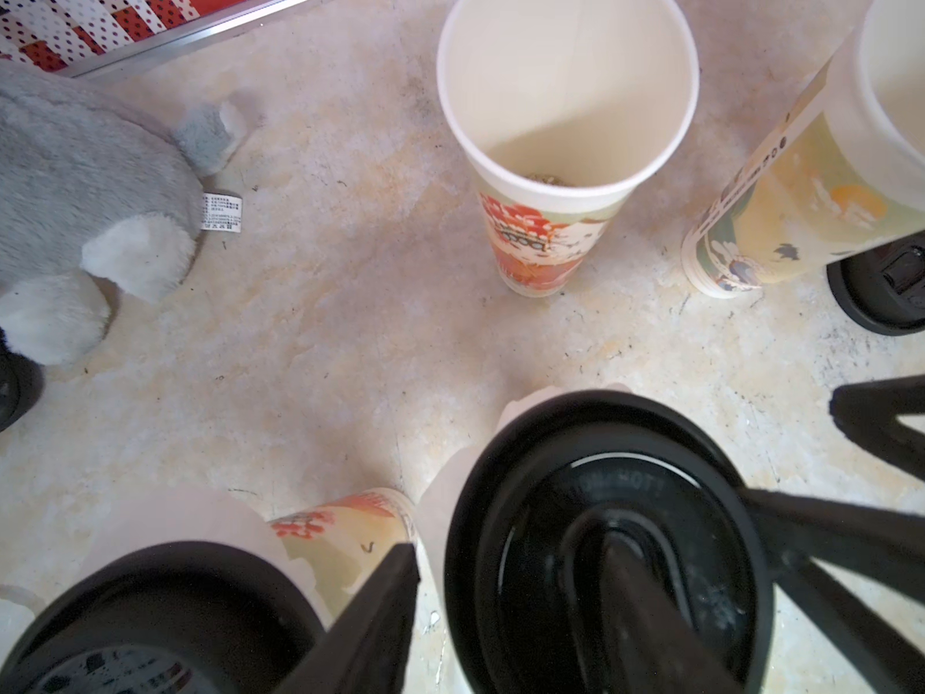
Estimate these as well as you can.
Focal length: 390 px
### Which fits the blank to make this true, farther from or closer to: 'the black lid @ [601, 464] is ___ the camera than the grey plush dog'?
Closer to

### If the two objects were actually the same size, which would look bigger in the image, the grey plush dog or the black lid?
The black lid

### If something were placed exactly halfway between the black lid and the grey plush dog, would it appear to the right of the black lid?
No

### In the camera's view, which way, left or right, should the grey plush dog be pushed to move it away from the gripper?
Left

